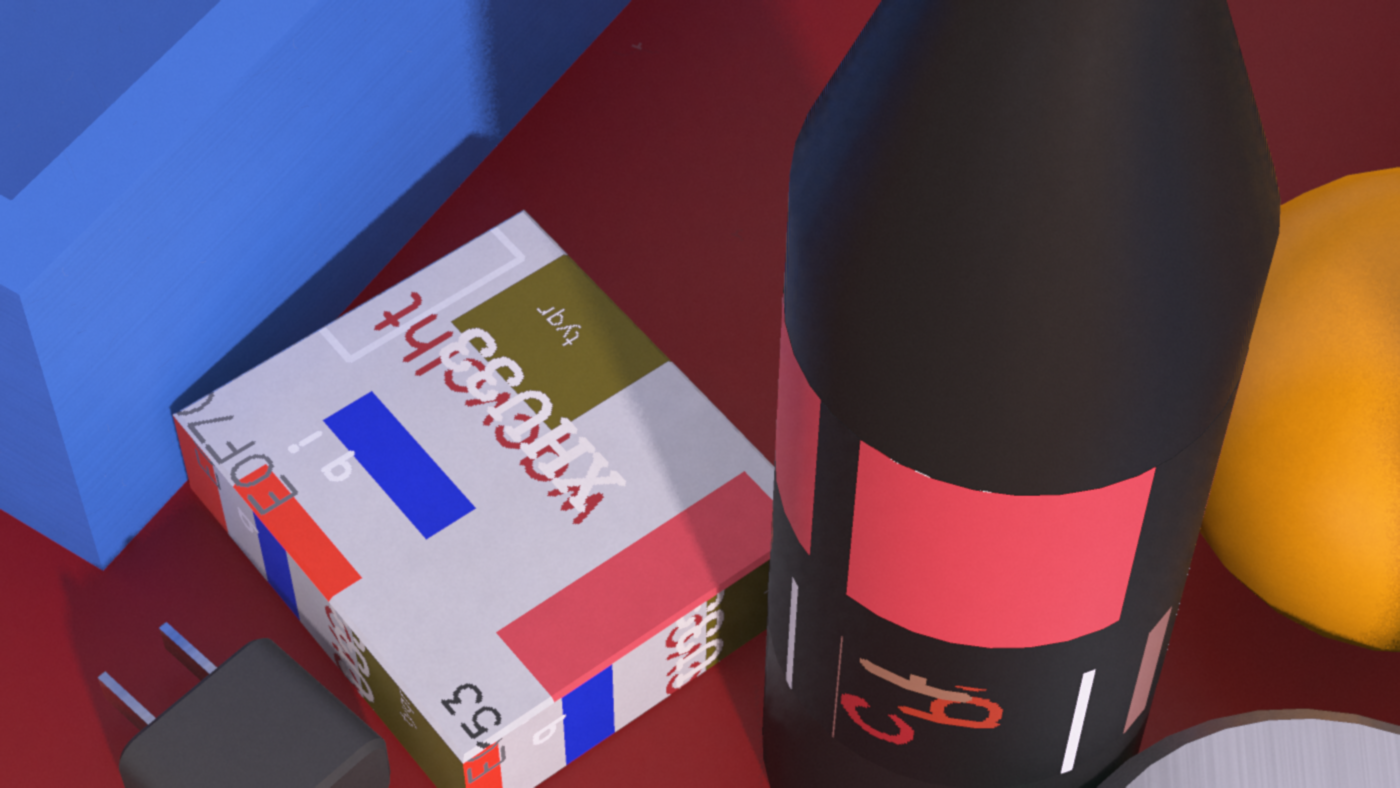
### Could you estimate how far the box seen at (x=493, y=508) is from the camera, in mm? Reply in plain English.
I'd say 454 mm.

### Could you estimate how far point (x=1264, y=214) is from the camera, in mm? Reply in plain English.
About 334 mm from the camera.

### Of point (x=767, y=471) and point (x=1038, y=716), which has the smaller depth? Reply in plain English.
Point (x=1038, y=716), by the look of it.

